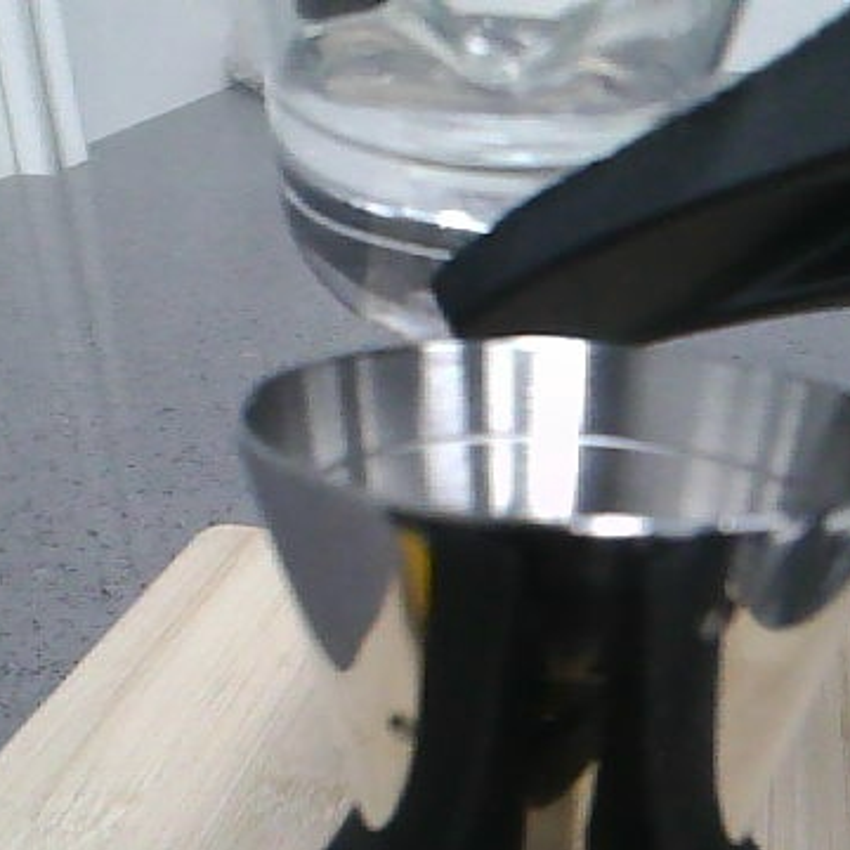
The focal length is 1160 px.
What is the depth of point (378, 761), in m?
0.078
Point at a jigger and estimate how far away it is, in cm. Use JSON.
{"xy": [579, 560], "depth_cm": 6.1}
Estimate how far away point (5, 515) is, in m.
0.377
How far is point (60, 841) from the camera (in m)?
0.228
